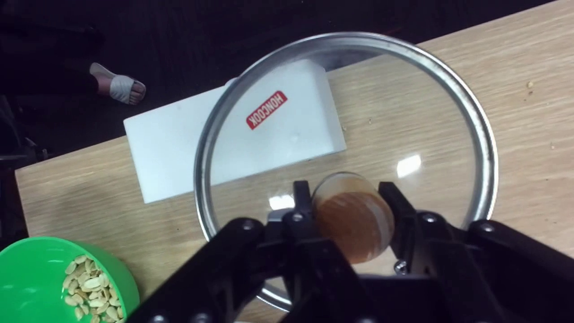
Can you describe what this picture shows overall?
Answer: A dark gripper is over a clear, round lid with a metal rim, and the lid's brown knob is between the gripper's fingers. A white box with a red label lies partly under the lid on a light wood surface, and a green bowl holding pale seeds or nuts is at the lower left. Part of a person's foot shows in the dark area at the upper left.
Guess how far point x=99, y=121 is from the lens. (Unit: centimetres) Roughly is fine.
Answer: Point x=99, y=121 lies at roughly 124 centimeters from the camera.
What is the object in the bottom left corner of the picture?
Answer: A green bowl of pale seeds or nuts
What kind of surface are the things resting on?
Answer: A light wood-look tabletop
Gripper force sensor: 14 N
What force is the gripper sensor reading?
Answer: 14 N
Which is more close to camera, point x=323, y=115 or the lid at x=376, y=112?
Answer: Measured from the camera, the closer of point x=323, y=115 and the lid at x=376, y=112 is point x=323, y=115.
